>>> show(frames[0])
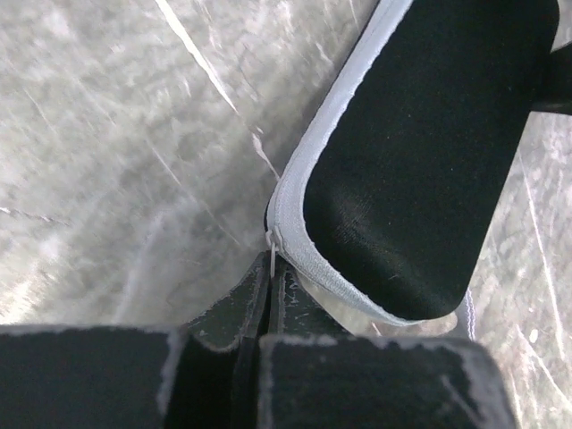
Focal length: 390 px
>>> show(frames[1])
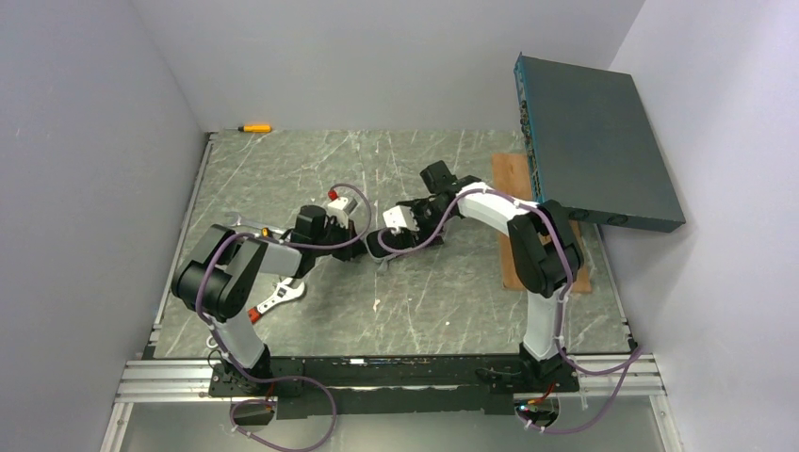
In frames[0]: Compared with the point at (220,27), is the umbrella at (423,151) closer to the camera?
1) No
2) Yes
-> 2)
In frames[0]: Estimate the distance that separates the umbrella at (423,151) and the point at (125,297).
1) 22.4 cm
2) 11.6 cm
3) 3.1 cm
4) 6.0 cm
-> 2)
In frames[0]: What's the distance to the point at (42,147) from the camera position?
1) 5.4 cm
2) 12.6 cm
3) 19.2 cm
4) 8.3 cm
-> 2)
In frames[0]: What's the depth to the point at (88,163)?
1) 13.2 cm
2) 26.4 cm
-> 1)
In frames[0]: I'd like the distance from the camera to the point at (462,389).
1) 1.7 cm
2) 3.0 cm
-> 2)
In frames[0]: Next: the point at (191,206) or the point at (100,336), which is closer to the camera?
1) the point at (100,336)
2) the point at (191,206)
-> 1)
